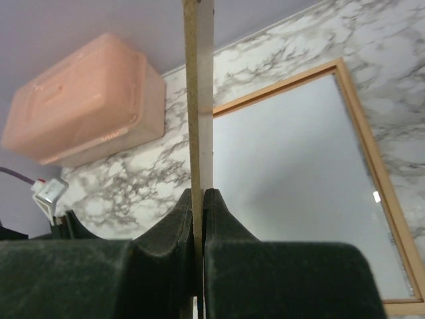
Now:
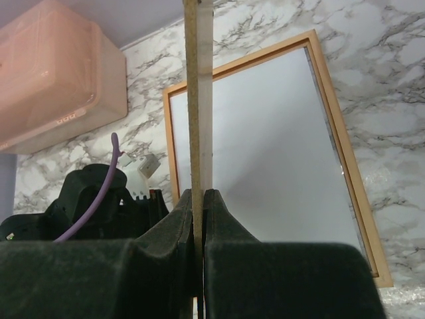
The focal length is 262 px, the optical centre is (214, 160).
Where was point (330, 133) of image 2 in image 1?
[362, 158]
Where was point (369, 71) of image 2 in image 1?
[401, 100]
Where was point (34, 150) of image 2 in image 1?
[77, 164]
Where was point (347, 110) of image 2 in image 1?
[378, 137]
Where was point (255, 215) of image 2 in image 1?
[282, 237]
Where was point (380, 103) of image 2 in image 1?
[413, 131]
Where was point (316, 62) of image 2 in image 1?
[346, 90]
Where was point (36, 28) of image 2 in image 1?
[93, 57]
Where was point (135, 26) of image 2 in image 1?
[176, 56]
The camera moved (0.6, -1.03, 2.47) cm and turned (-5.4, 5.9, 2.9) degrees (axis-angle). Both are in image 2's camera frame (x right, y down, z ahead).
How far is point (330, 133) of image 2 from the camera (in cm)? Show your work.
Match in image 1: (362, 158)
Lens distortion: small
With the camera's turn undone = (362, 158) rotated by (5.4, -5.9, -2.9) degrees = (328, 127)
Parallax in y = 127 - 133 = -6 px, too small to triangulate
Estimated depth ≈ 44.0 cm
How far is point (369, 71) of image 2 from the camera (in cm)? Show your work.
Match in image 1: (401, 100)
Lens distortion: small
With the camera's turn undone = (401, 100) rotated by (5.4, -5.9, -2.9) degrees = (364, 70)
Parallax in x = 364 - 369 = -5 px, too small to triangulate
Estimated depth ≈ 43.4 cm
